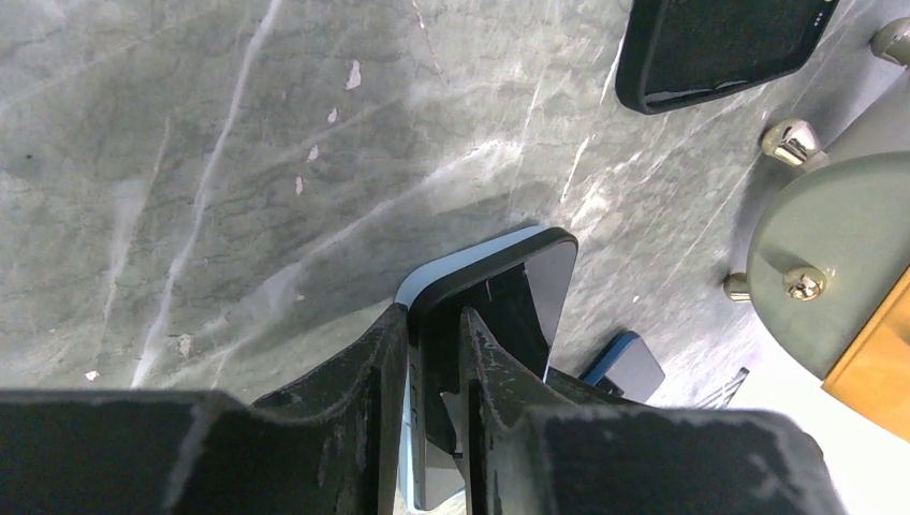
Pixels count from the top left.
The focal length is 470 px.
(1) Robot self-check: advance 0.08 meters in gripper direction; still short of the phone at (706, 47)?
Solution: yes
(2) How far must the arm move sideways so the gripper is aligned with the phone at (706, 47)? [metres] A rough figure will do.
Solution: Measured left/right from the fingertips, the phone at (706, 47) sits 0.11 meters right.
